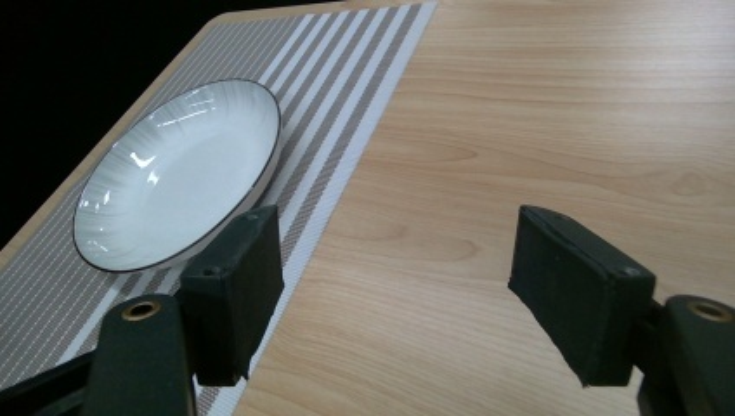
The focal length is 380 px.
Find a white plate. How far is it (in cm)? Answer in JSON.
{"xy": [182, 175], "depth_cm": 32.2}
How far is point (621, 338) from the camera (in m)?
0.069
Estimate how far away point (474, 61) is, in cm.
27.7
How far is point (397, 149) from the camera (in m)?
0.256
